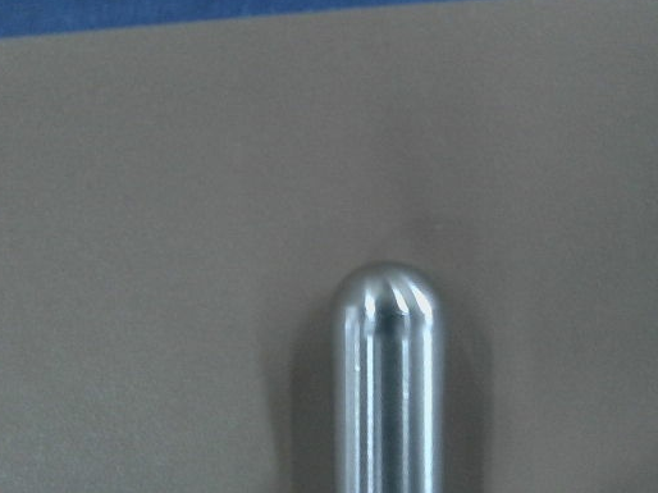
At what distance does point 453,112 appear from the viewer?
0.433ft

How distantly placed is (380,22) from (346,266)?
0.054m

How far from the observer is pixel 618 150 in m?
0.132

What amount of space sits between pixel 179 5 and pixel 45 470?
0.375 feet

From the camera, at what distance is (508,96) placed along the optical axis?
0.131m

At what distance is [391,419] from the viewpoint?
12.6 centimetres

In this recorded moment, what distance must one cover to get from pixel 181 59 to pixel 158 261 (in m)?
0.045

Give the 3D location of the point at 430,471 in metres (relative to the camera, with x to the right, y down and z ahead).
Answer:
(0.023, 0.050, 0.130)

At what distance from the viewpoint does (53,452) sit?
0.146 meters

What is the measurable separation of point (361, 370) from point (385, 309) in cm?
1.4

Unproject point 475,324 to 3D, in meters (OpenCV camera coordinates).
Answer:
(0.034, 0.018, 0.138)

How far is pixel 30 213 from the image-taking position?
0.139 m

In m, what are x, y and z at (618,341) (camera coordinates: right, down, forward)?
(0.068, 0.022, 0.137)

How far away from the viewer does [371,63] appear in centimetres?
13.2

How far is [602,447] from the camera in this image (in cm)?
14.0

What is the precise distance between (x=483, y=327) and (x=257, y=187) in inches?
2.42

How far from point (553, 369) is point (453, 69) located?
2.87 inches

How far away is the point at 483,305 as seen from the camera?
0.137m
